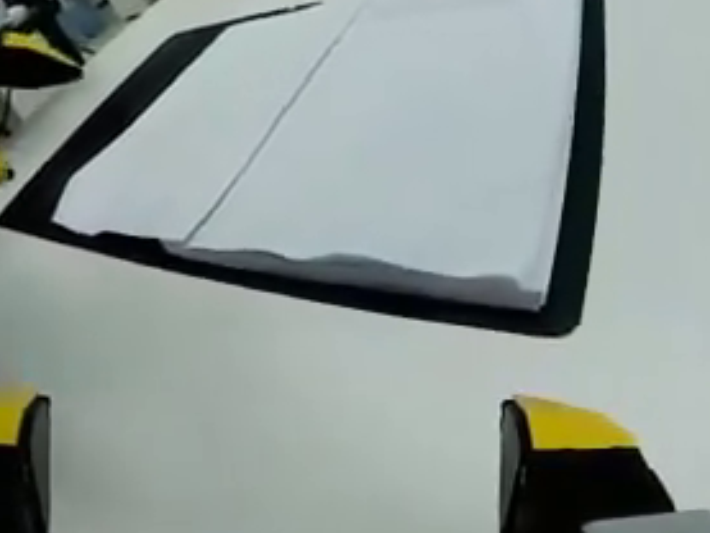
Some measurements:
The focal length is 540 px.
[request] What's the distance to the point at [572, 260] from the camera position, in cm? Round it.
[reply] 21 cm
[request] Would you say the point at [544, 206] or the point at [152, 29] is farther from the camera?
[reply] The point at [152, 29]
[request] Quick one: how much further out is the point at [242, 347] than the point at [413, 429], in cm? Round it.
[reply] 5 cm
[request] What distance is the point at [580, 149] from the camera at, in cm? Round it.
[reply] 25 cm
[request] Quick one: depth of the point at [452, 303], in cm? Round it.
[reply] 22 cm
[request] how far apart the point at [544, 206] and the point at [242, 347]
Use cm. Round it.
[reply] 15 cm
